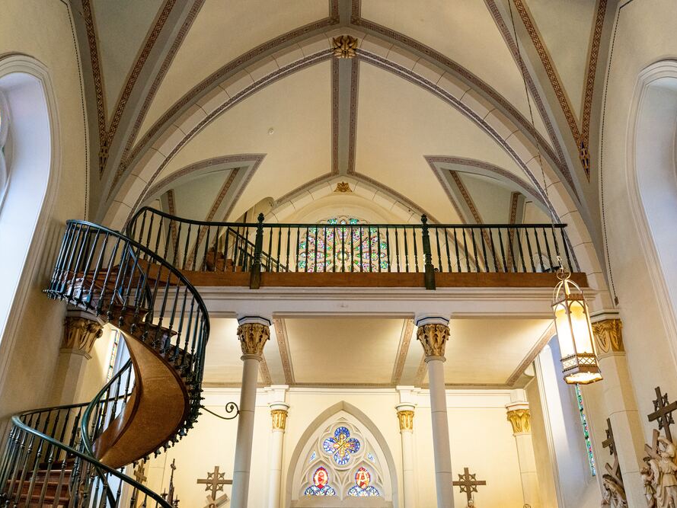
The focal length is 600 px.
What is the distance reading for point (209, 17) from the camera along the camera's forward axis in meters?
8.41

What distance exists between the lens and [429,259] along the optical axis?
853 centimetres

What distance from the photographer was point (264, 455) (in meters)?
11.2

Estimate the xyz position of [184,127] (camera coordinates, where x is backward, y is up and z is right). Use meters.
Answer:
(-9.13, 1.92, -2.34)

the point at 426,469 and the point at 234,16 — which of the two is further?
the point at 426,469

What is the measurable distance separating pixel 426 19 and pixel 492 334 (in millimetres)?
4973

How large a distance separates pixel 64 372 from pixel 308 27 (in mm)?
6428

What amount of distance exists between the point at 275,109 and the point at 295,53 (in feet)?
3.79

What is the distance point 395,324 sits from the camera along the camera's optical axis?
9018mm

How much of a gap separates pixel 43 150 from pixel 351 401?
7156mm

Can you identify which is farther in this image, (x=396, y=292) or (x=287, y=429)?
(x=287, y=429)

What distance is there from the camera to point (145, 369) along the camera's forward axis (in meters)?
6.64

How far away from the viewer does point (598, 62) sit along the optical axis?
7.91 meters

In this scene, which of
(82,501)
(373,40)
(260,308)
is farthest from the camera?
(373,40)

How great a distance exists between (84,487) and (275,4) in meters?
7.00

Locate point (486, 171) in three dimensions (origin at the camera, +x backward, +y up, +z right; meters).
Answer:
(-10.65, 1.46, 2.64)

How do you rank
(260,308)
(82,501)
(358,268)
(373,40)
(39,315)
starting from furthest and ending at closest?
(358,268) → (373,40) → (260,308) → (39,315) → (82,501)

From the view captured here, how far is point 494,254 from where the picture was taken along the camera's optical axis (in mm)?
8906

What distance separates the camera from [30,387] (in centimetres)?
686

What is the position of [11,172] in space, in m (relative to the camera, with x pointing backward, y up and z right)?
(-7.16, 0.97, -3.88)

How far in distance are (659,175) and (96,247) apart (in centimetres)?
729

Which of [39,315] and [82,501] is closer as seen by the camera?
[82,501]

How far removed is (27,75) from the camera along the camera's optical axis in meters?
6.62
